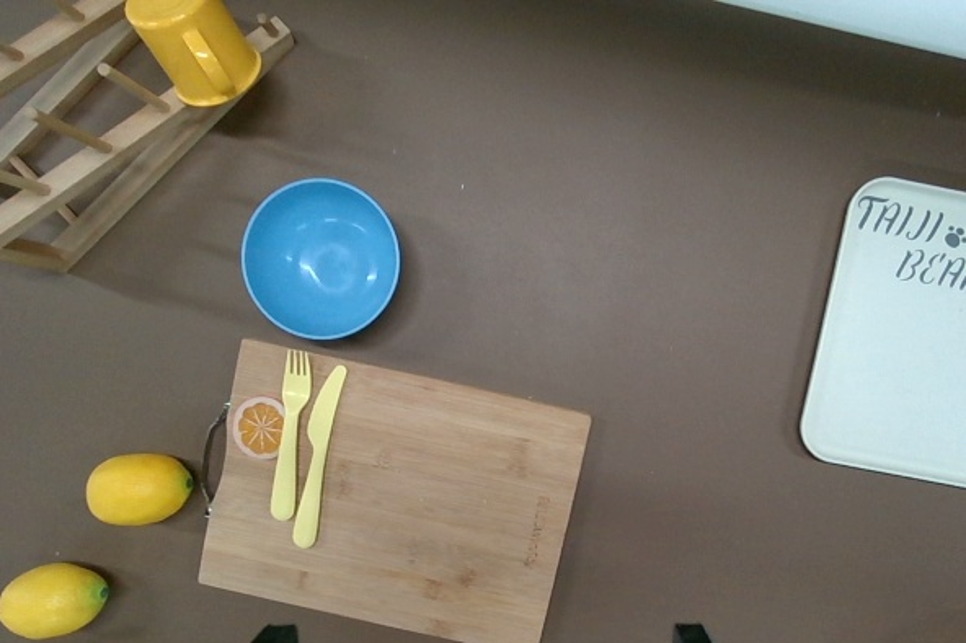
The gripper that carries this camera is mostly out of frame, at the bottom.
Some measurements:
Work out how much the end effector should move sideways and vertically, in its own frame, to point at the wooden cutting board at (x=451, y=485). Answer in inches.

left 2.4in, down 2.2in

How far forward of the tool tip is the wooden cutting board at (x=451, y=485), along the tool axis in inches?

16.5in

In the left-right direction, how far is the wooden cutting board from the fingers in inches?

left 2.4in

